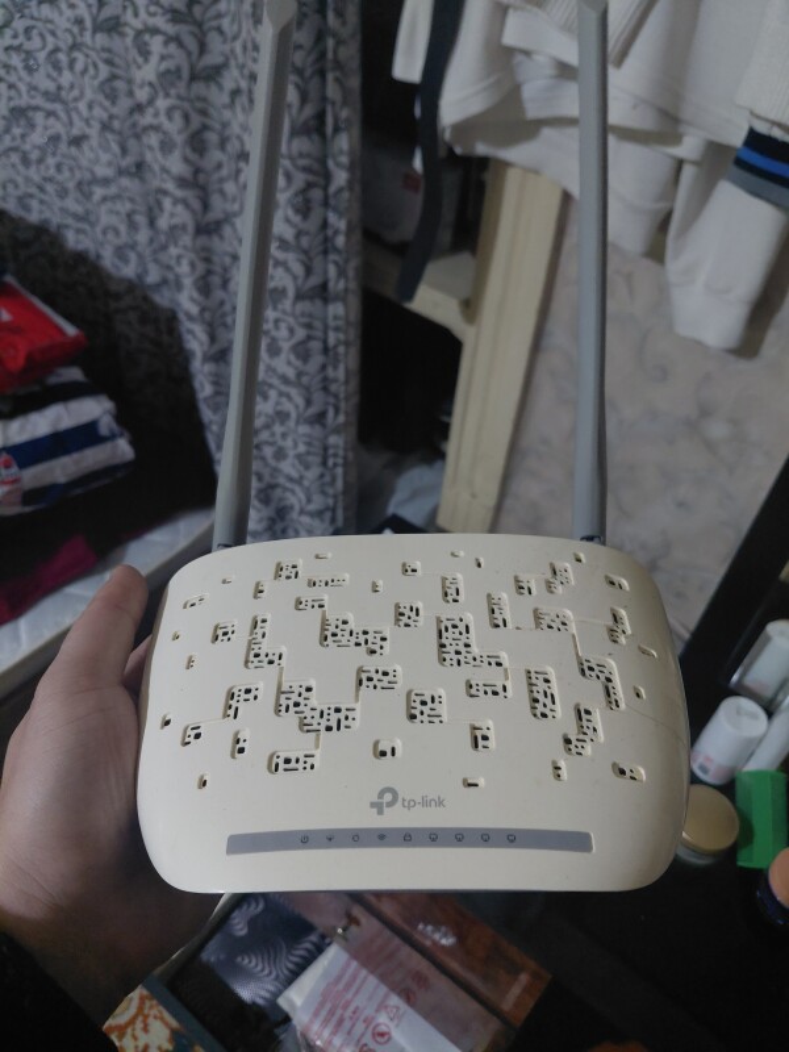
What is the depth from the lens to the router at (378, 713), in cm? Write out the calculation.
Edge pixels: (140, 713), (687, 713)
Real size parallel to the image plane ≈ 20.3 cm
Apparent size = 687 - 140 = 547 px
Focal length ≈ 760 px
Distance = focal length * real size / apparent size = 760 * 20.3 / 547 = 28.2 cm
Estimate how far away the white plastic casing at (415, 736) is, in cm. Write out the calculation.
Edge pixels: (141, 719), (689, 722)
Real size parallel to the image plane ≈ 20.3 cm
Apparent size = sqrt((689 - 141)^2 + (722 - 719)^2) = 548 px
Distance = focal length * real size / apparent size = 760 * 20.3 / 548 = 28.2 cm
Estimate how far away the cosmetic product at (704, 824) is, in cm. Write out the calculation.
Edge pixels: (712, 787), (696, 865)
Real size parallel to the image plane ≈ 6.9 cm
Apparent size = sqrt((712 - 696)^2 + (865 - 787)^2) = 80 px
Distance = focal length * real size / apparent size = 760 * 6.9 / 80 = 65.5 cm
